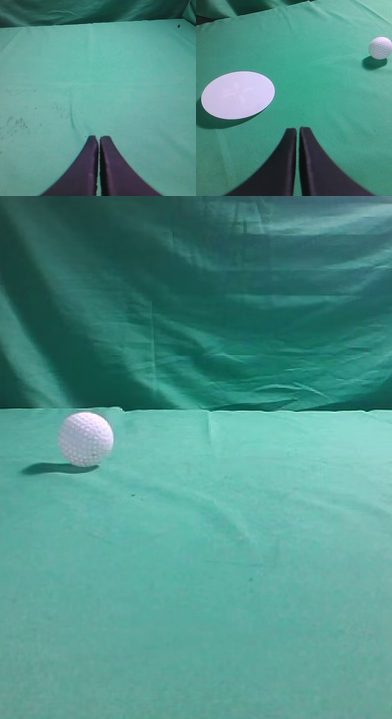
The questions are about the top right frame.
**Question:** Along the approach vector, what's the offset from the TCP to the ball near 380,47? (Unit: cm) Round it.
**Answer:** 26 centimetres.

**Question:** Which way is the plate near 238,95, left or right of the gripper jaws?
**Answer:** Left.

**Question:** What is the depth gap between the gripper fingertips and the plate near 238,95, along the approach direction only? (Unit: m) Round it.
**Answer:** 0.21 metres.

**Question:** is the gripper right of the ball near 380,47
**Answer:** Nope.

